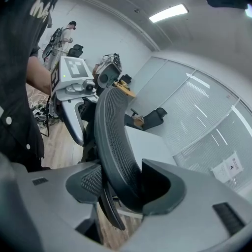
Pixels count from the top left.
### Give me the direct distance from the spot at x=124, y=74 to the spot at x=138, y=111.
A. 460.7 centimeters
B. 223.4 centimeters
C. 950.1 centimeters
B

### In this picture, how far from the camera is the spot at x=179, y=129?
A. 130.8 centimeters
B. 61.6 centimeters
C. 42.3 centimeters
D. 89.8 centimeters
A

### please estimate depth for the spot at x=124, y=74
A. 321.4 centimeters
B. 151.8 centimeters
A

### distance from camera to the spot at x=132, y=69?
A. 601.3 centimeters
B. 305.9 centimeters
B

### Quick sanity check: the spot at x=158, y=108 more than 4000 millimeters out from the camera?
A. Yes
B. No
B

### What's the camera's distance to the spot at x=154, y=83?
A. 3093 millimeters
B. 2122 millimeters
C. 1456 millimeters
B

